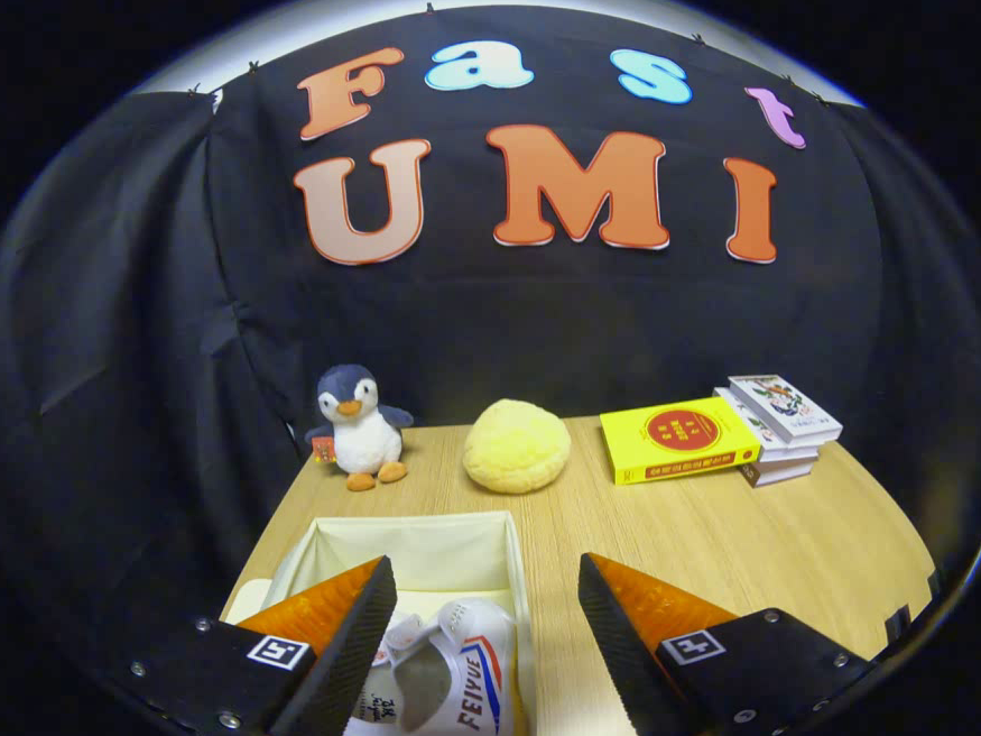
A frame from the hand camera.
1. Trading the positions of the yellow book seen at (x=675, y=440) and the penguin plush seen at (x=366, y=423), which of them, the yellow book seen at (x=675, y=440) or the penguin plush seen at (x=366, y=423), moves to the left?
The yellow book
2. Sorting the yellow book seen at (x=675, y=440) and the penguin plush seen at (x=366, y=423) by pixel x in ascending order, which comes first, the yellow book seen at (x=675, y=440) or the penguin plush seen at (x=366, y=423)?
The penguin plush
